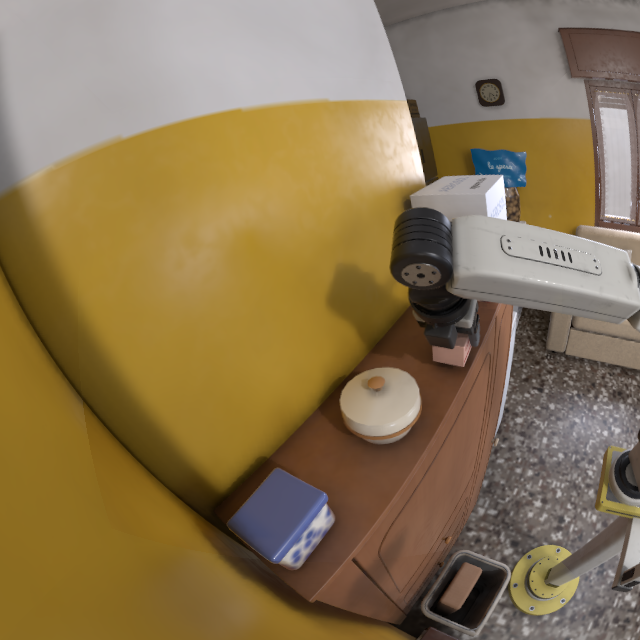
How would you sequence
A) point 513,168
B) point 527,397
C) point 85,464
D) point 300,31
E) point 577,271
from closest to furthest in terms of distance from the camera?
point 85,464 < point 577,271 < point 300,31 < point 527,397 < point 513,168

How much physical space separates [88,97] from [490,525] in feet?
6.191

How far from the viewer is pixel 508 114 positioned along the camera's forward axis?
5.798ft

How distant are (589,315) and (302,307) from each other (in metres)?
0.315

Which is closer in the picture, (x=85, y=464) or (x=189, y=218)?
(x=85, y=464)

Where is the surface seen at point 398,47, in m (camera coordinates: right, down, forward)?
(0.701, -2.435, 1.933)

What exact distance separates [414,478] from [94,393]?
13.06 inches

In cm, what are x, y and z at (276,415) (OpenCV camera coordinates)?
(-5.3, 11.6, 35.9)

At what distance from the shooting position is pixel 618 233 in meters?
1.511

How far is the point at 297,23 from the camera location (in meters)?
0.266

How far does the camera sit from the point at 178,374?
0.852ft

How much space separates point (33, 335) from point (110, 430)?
0.107 m

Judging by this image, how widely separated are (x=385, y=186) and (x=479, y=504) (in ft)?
5.304

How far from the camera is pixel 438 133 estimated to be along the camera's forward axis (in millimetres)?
2270

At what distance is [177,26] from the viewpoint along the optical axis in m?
0.175

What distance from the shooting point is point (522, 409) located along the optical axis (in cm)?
165.6

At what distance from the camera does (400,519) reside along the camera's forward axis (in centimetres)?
31.0

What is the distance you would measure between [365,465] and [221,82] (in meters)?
0.428

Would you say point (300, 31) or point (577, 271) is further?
point (300, 31)

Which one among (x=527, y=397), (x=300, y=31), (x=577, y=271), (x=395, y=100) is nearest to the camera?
(x=577, y=271)

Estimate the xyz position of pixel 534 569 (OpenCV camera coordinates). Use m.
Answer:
(0.938, 1.091, 0.794)

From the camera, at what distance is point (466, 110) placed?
197.7 cm
